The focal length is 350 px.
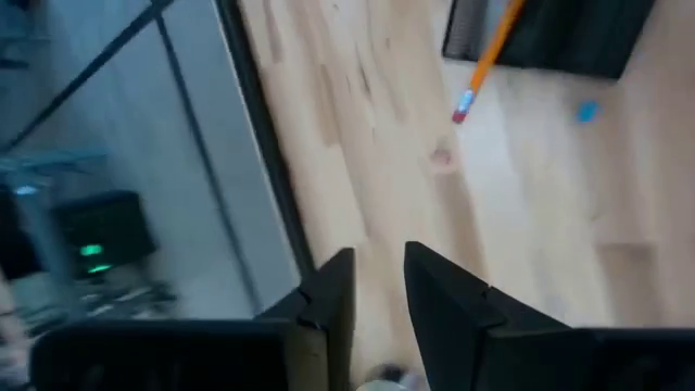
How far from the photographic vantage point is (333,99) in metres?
0.40

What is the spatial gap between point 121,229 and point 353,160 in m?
2.52

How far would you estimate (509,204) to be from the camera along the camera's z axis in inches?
12.75

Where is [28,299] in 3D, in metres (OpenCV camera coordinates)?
(-2.247, 0.705, 2.436)

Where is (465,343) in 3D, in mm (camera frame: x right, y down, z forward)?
(21, 27, 64)

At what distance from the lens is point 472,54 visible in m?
0.22

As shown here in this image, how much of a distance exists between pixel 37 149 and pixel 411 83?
13.609ft

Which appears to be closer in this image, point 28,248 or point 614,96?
point 614,96

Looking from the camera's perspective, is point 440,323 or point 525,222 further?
point 525,222

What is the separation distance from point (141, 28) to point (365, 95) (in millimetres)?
2113

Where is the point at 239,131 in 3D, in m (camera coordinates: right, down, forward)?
(-0.540, -0.326, 1.720)

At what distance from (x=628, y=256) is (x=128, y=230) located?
2747mm

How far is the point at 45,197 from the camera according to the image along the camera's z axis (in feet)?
7.63

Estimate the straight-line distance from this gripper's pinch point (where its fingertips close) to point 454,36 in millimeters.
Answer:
175

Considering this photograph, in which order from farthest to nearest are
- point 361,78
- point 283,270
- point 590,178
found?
1. point 283,270
2. point 361,78
3. point 590,178

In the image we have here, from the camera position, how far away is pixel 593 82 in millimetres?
266

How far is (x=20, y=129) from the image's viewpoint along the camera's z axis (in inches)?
131.32

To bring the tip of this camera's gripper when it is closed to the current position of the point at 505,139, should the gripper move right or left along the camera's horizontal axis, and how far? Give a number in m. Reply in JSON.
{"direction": "right", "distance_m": 0.128}

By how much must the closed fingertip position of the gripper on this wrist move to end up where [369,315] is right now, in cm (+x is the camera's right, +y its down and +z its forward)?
(1.6, 13.2, 34.5)

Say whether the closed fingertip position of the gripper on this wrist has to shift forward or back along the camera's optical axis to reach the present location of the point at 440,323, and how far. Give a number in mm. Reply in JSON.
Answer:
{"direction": "back", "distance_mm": 34}

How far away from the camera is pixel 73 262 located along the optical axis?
7.130 feet

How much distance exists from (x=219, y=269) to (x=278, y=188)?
1.88 meters

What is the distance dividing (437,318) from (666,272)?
0.994 feet

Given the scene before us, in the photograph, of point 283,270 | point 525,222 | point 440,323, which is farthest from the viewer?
point 283,270

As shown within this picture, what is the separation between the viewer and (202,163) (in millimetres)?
1952

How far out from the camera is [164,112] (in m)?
2.02

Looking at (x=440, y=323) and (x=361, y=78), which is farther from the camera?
(x=361, y=78)
